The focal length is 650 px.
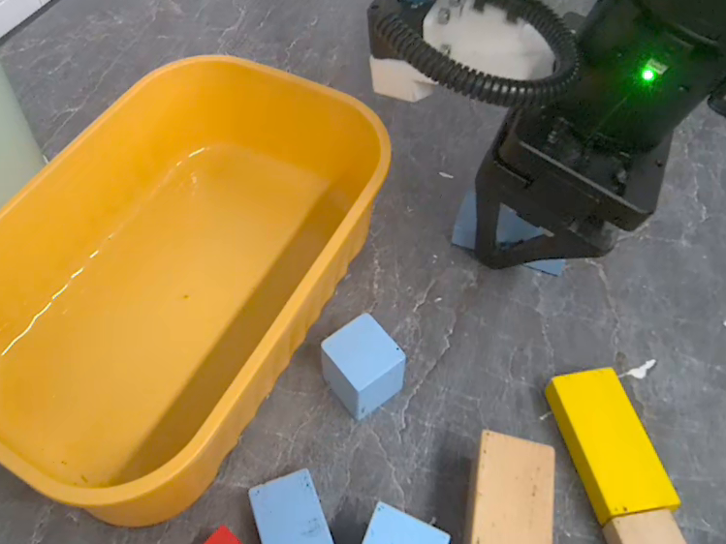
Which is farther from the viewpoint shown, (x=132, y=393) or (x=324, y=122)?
(x=324, y=122)

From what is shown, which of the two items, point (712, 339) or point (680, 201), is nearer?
point (712, 339)

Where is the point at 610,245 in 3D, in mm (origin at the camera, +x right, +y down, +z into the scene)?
(107, -13, 315)

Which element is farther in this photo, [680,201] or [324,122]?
[680,201]

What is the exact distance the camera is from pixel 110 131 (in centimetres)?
35.5

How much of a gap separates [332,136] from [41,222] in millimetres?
172

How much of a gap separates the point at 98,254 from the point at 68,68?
0.198 meters

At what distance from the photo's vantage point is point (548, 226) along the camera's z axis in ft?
1.033

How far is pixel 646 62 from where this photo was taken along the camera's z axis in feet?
0.868

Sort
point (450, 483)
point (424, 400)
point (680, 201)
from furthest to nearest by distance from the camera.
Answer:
point (680, 201) > point (424, 400) > point (450, 483)

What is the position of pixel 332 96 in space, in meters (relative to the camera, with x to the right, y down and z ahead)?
(-0.020, -0.094, 0.364)

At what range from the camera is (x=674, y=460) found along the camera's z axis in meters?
0.327

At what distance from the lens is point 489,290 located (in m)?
0.374

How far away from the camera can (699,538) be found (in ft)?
1.010

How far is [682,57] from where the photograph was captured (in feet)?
0.850

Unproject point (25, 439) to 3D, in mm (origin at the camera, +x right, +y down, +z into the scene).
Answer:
(-169, 78, 307)

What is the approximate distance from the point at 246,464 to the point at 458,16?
219 millimetres

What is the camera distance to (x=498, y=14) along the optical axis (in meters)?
0.296

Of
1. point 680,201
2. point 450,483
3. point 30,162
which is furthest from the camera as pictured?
point 680,201

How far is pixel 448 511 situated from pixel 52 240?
241 mm

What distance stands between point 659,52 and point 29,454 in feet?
1.046

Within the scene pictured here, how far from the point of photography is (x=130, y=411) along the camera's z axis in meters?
0.319

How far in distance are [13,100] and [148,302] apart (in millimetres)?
134
